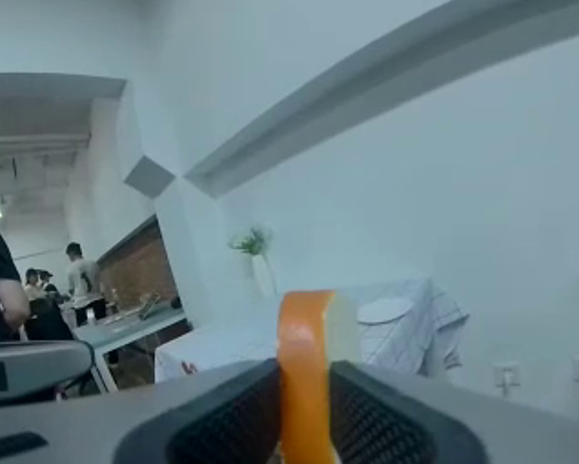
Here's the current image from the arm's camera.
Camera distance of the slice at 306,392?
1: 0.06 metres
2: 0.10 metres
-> 2
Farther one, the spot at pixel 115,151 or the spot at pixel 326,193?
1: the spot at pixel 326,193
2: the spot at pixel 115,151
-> 2
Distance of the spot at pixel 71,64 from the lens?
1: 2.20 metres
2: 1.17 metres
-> 2
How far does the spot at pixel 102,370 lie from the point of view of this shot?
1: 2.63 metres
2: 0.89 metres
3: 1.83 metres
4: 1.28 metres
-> 4
